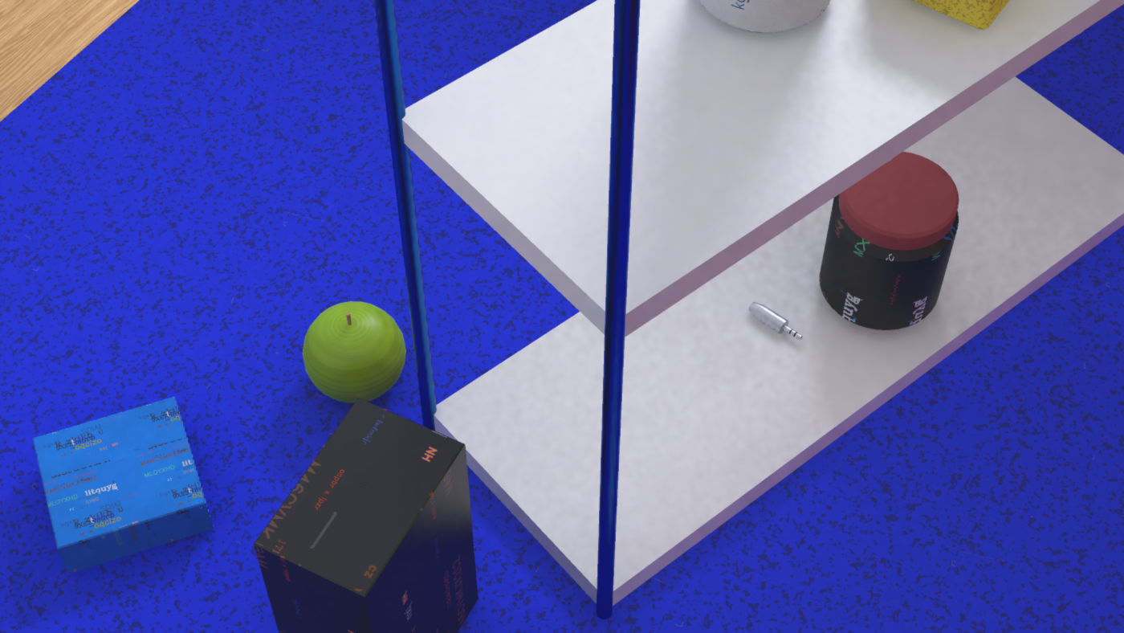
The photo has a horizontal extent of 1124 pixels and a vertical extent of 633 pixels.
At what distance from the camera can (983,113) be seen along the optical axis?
1221 mm

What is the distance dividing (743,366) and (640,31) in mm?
273

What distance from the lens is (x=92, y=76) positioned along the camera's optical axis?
1.270 m

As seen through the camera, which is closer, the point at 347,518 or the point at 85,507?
the point at 347,518

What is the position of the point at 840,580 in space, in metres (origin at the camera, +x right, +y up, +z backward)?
(0.165, -0.156, -1.012)

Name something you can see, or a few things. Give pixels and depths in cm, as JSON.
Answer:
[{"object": "plug", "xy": [772, 319], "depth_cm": 109.6}]

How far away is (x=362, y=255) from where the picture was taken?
3.819 feet

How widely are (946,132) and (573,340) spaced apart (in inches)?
12.62

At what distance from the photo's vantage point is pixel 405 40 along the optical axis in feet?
4.241

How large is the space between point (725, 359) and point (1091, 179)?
303 millimetres

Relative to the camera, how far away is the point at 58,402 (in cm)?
109.0

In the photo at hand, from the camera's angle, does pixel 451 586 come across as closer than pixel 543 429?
Yes

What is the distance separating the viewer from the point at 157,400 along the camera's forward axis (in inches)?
42.97

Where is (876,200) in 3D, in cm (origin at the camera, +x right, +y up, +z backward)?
(19.2, 7.1, -104.4)

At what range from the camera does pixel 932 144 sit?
1202 millimetres

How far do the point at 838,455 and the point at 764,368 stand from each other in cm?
7.2

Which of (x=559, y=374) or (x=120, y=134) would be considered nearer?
(x=559, y=374)

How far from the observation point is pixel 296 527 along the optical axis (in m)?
0.843
